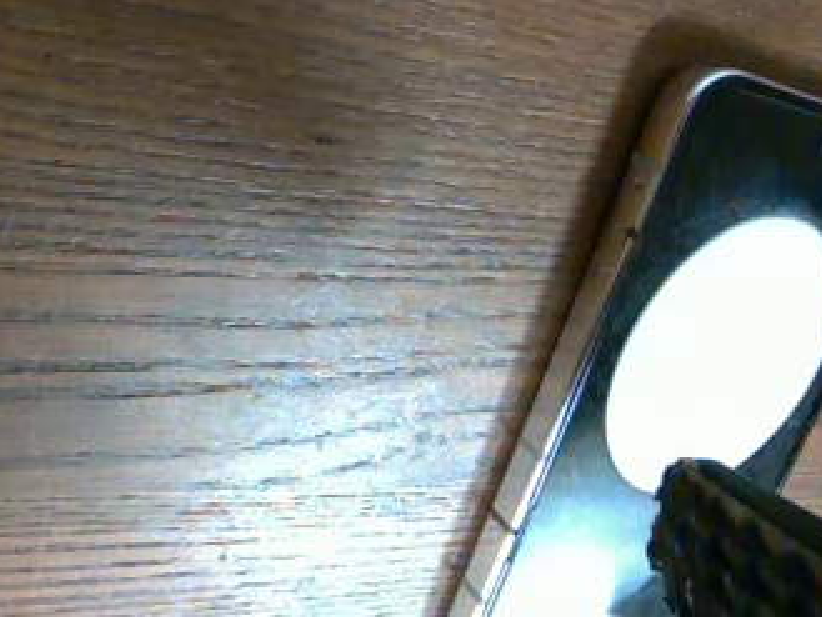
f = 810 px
**What lateral offset do the fingertips have to make up to be aligned with the phone?**
8.0 cm to the right

**How far is the phone from me, looking through this camera?**
13.3 cm

